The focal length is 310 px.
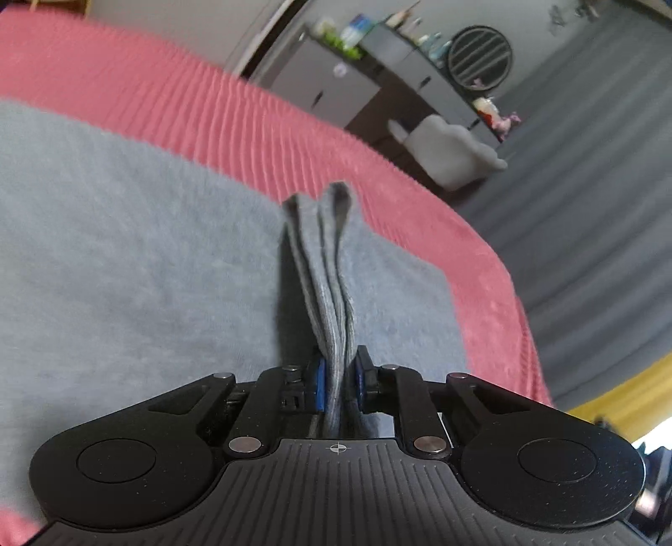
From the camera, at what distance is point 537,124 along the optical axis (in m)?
1.248

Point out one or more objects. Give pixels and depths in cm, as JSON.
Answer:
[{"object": "grey curtain", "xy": [588, 189], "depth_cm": 100.2}, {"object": "pink ribbed bedspread", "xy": [235, 114], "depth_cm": 33.5}, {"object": "grey cabinet", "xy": [336, 88], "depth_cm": 112.2}]

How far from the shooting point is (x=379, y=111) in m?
1.293

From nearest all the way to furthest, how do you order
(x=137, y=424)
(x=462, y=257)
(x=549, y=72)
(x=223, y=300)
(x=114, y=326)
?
(x=137, y=424) < (x=114, y=326) < (x=223, y=300) < (x=462, y=257) < (x=549, y=72)

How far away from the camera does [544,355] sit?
41.76 inches

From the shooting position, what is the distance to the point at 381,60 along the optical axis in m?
1.090

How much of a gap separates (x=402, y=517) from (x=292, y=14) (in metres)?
1.474

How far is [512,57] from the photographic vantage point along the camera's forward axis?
1.261 m

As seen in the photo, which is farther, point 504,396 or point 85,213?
point 85,213

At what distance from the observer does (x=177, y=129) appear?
256 millimetres

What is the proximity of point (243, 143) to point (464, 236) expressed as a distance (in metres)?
0.475

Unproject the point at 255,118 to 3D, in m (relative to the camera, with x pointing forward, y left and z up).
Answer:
(0.358, 0.109, 0.209)

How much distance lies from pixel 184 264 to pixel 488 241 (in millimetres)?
1478

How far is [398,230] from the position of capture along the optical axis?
43.7cm

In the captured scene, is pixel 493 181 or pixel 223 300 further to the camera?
pixel 493 181

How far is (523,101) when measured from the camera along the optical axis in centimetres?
134.1

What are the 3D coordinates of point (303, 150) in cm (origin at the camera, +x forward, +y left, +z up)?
(38.7, 4.9, 17.0)

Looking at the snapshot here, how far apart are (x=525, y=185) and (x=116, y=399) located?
1603 millimetres
